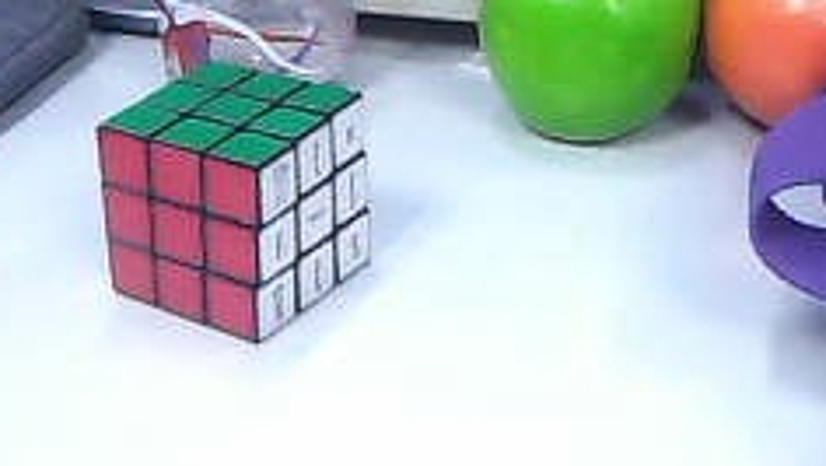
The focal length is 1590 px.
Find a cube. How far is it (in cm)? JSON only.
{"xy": [229, 166], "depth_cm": 43.4}
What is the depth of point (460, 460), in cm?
40.2
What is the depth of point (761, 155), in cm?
44.6
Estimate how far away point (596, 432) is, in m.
0.412
